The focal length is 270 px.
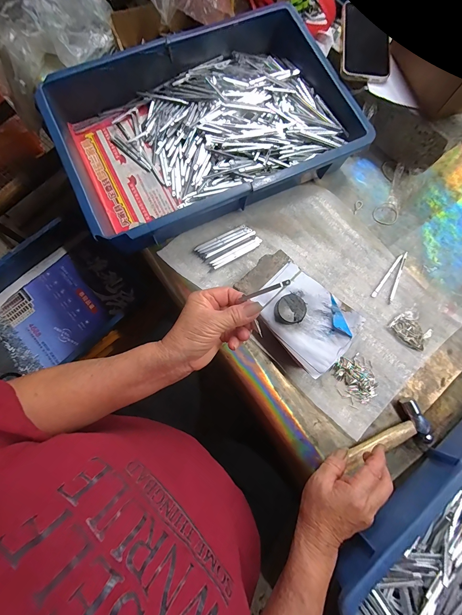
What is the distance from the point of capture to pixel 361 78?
1.326ft

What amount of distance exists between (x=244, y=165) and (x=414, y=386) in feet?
1.372

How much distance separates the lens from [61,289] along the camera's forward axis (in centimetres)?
66.6

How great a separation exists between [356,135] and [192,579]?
54.4cm

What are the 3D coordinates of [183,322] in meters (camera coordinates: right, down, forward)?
(-0.050, 0.016, 0.282)

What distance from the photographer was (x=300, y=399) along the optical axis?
39.8 cm

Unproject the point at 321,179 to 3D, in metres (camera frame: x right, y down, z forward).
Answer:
(0.153, -0.218, 0.465)

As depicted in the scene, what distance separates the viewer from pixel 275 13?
42.7 cm

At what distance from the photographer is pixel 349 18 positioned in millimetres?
413

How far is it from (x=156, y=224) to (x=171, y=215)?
0.93 inches

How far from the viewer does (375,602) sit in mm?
325

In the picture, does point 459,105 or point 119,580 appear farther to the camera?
point 459,105

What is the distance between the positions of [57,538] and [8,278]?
65.6 cm

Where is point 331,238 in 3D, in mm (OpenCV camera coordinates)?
(159, -111, 439)

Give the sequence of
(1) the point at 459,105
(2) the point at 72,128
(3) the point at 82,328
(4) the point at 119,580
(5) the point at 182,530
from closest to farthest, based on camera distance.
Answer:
1. (4) the point at 119,580
2. (5) the point at 182,530
3. (1) the point at 459,105
4. (2) the point at 72,128
5. (3) the point at 82,328

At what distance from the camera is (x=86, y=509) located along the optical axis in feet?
0.641

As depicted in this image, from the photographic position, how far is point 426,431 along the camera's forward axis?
39.0 cm

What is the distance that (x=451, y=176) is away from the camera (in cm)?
47.5

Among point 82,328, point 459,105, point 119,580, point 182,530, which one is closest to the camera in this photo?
point 119,580

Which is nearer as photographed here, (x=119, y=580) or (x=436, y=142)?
(x=119, y=580)

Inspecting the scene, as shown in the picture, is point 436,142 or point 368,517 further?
point 436,142

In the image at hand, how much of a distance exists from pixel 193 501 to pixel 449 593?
319mm

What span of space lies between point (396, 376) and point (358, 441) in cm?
10.9
